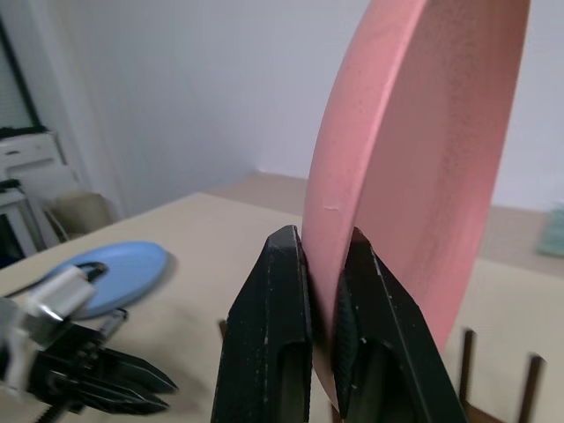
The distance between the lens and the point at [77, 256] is 61.8cm.
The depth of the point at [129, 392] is 25.8cm.
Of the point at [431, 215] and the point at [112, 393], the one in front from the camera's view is the point at [431, 215].
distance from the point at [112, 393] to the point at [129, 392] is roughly 1.3cm
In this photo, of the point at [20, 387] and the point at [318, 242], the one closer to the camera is the point at [318, 242].
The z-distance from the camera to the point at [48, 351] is 25.7cm.
